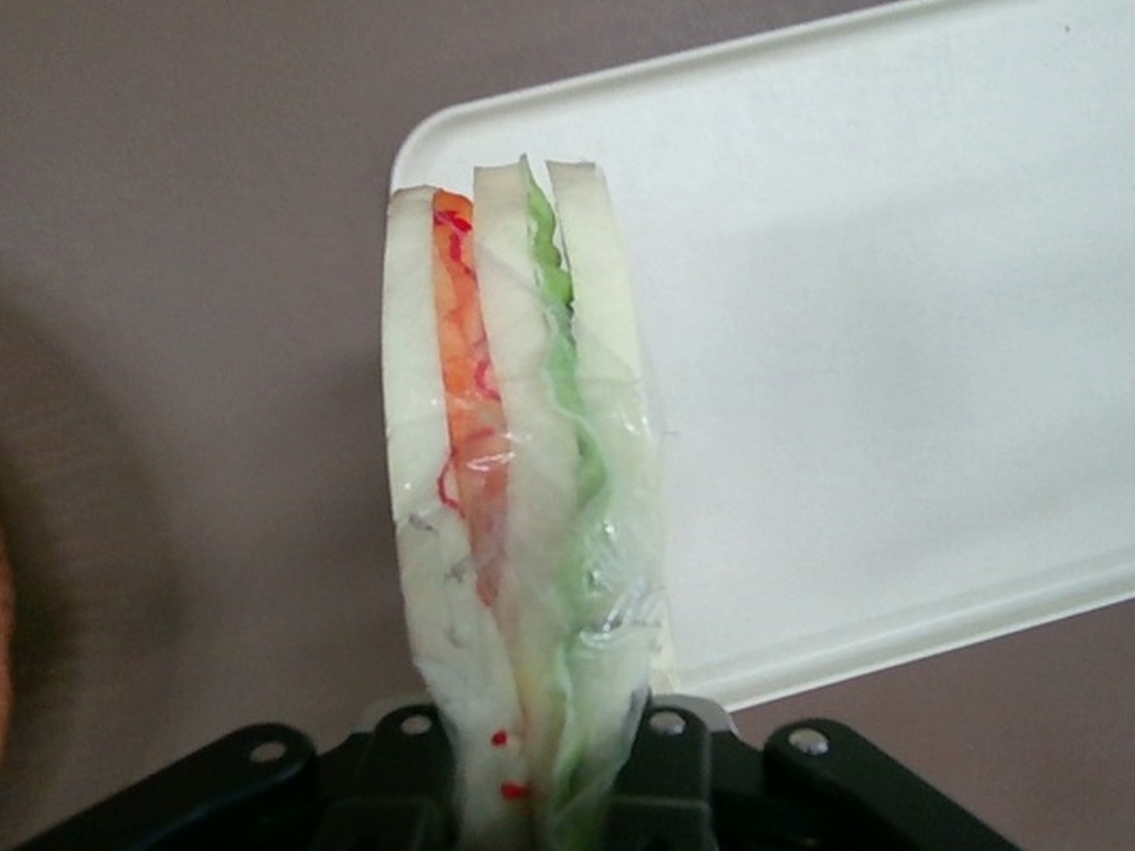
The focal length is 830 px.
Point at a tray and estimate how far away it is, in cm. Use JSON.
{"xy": [961, 239], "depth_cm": 34.3}
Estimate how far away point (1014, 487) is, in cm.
35.7
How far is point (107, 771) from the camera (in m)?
0.34
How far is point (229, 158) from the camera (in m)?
0.32
